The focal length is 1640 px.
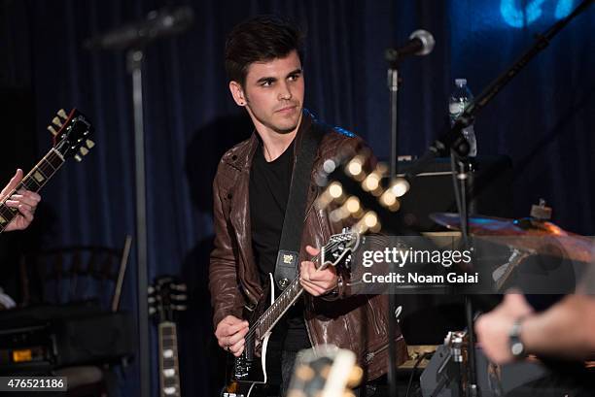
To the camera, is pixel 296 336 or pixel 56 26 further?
pixel 56 26

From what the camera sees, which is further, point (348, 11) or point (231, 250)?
point (348, 11)

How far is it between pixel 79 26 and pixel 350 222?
4233 millimetres

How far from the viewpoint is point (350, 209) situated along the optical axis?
6.62 meters

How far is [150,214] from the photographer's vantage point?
989 cm

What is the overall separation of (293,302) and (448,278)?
3.13 ft

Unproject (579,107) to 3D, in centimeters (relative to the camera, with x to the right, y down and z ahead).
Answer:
(149, -48, 864)

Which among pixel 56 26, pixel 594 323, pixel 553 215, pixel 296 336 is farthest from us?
pixel 56 26

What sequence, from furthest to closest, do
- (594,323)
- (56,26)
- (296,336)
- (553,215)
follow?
1. (56,26)
2. (553,215)
3. (296,336)
4. (594,323)

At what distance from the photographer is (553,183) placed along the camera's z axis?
8.74 metres

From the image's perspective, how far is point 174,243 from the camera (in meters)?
9.89

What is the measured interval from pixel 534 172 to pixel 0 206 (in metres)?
2.84

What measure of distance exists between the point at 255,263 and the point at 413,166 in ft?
4.63

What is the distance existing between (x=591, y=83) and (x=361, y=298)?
285 centimetres

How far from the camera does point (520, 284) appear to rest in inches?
277

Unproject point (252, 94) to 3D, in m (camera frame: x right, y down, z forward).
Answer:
(-0.19, -0.43, 6.82)

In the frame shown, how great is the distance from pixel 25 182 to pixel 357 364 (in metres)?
2.83

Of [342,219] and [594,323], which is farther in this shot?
[342,219]

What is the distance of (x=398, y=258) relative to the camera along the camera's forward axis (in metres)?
6.46

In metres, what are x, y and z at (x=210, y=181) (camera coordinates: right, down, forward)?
(-0.52, -0.10, 9.80)

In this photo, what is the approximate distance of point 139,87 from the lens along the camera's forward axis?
489 centimetres

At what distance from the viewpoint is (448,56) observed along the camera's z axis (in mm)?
8980

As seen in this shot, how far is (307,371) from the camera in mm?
3815
